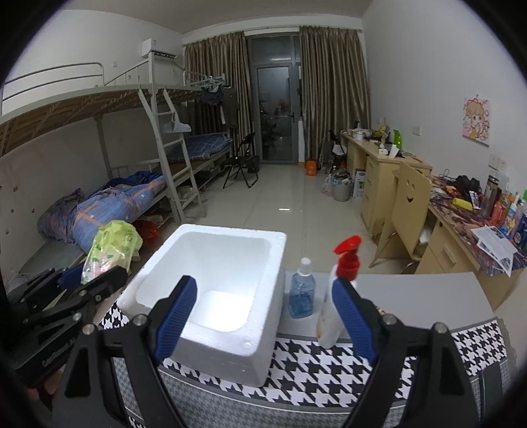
**Question:** The pack or the box, which one's closer? Tell me briefly.
**Answer:** Going with the pack.

**Question:** Please compare the houndstooth cloth and the red pump and say which is nearer to the camera. Answer in a sentence.
**Answer:** I'd say the red pump.

**Question:** Give me the depth of the small blue bottle. In inches, please. Tell me briefly.
**Answer:** About 12.1 in.

